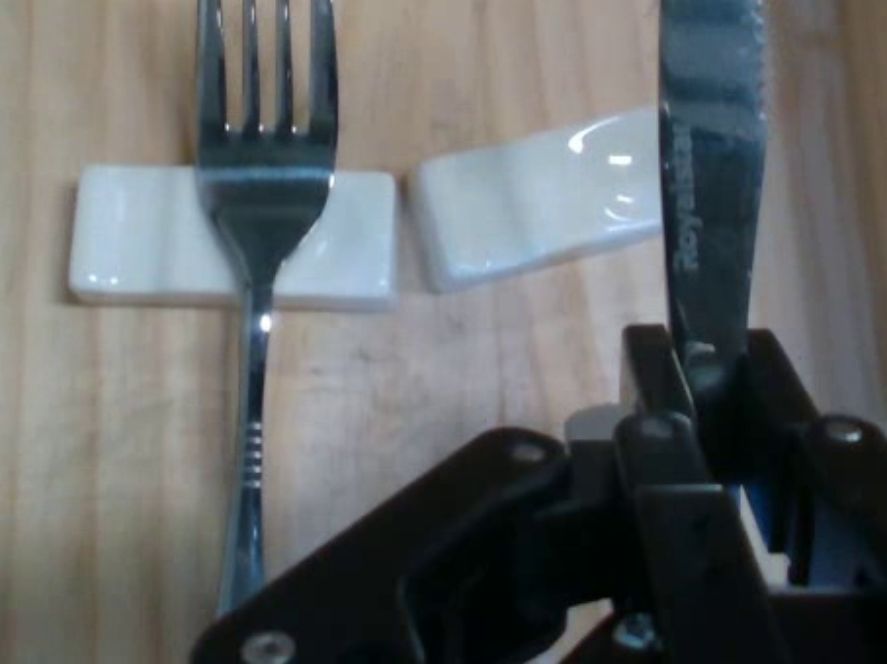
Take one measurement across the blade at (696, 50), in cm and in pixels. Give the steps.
Physical size ≈ 1.5 cm
Edge pixels: (659, 50), (764, 50)
Size in the image = 764 - 659 = 105 px
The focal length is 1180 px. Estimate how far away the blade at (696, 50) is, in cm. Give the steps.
Depth = focal length × physical size / size in the image = 1180 × 1.5 / 105 = 16.9 cm
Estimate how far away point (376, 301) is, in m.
0.285
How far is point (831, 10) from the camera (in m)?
0.326
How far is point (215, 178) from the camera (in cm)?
27.7
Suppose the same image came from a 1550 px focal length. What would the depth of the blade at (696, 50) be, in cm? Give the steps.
Depth = focal length × physical size / size in the image = 1550 × 1.5 / 105 = 22.1 cm
